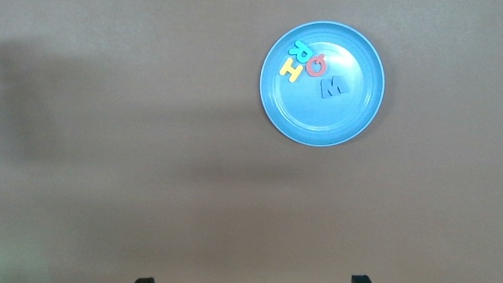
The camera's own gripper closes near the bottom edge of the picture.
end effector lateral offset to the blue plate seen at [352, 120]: right 13.9 centimeters
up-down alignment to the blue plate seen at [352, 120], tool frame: up 8.0 centimeters
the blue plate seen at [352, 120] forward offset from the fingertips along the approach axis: 39.4 centimeters
